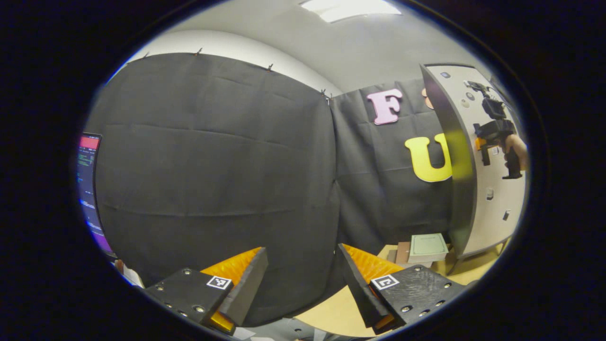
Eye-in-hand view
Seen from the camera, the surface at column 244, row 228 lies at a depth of 0.572 meters.
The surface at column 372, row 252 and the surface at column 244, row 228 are 0.883 meters apart.
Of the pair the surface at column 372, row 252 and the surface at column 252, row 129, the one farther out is the surface at column 372, row 252.
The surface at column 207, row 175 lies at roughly 0.515 meters from the camera.
